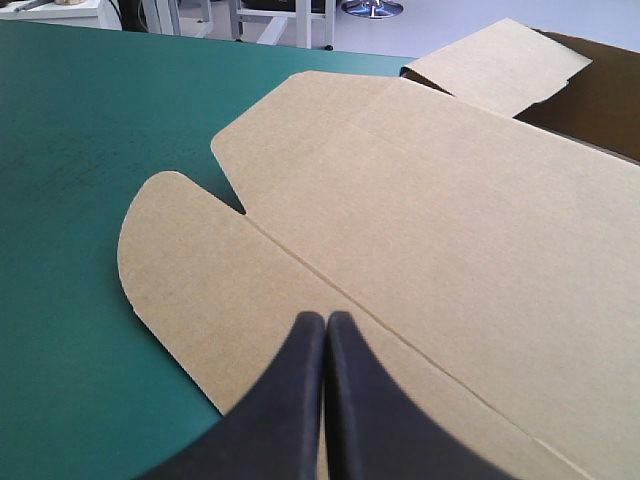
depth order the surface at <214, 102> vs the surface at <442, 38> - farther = The surface at <442, 38>
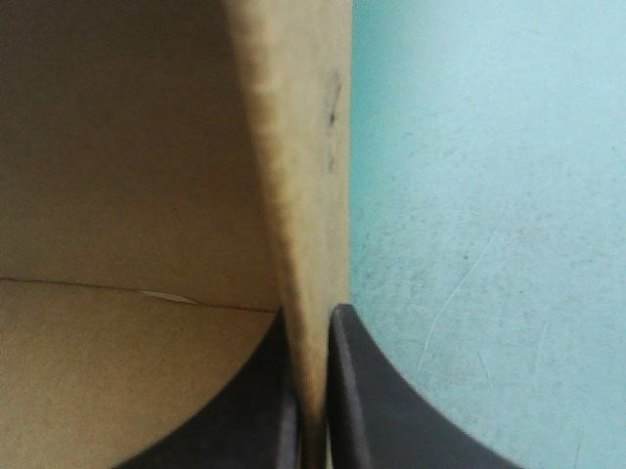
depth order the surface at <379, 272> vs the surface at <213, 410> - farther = The surface at <379, 272>
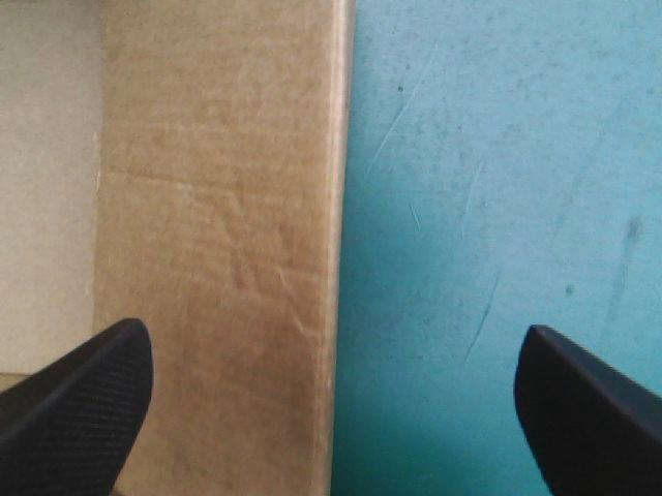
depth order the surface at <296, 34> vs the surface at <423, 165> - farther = The surface at <423, 165>
